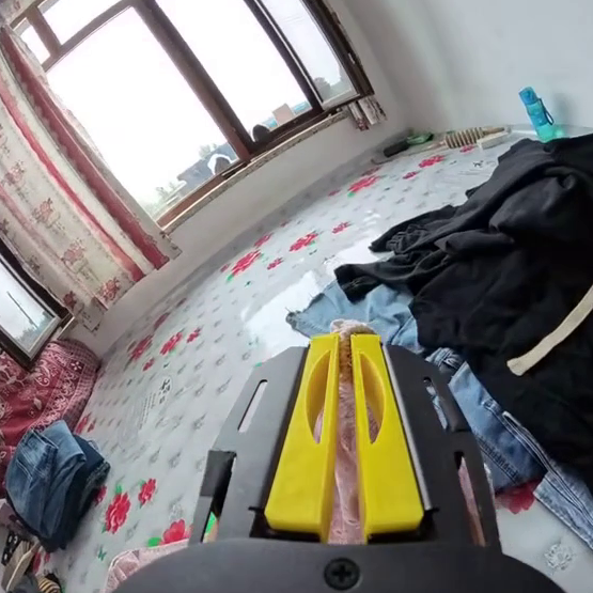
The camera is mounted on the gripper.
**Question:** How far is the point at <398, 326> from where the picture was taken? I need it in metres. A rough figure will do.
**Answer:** 0.54 m

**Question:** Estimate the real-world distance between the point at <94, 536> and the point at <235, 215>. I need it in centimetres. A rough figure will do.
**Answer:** 160 cm

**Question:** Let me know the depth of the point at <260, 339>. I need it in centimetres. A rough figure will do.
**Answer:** 83 cm

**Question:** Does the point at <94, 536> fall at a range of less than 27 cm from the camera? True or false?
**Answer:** false

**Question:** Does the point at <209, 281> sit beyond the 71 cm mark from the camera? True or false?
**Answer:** true

